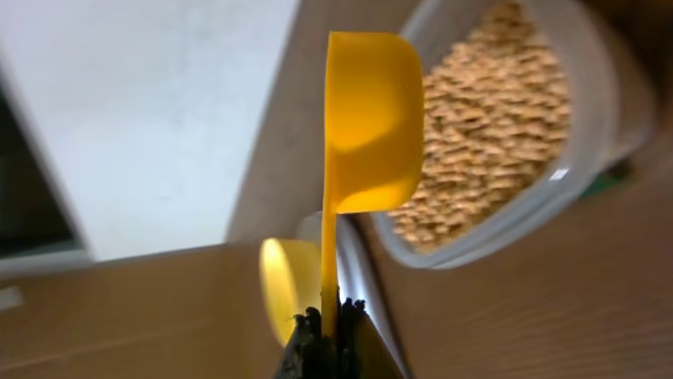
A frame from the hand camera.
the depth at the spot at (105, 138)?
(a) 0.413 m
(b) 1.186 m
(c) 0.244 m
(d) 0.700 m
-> d
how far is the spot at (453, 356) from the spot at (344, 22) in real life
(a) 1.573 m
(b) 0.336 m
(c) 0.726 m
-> b
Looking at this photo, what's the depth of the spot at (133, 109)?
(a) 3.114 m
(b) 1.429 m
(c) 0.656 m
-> c
